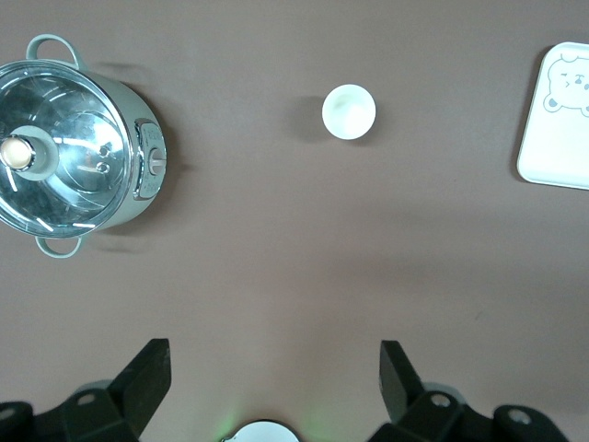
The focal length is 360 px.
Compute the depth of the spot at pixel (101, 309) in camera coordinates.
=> about 673 mm
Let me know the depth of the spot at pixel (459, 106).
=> about 588 mm
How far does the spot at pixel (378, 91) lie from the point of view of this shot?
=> about 586 mm
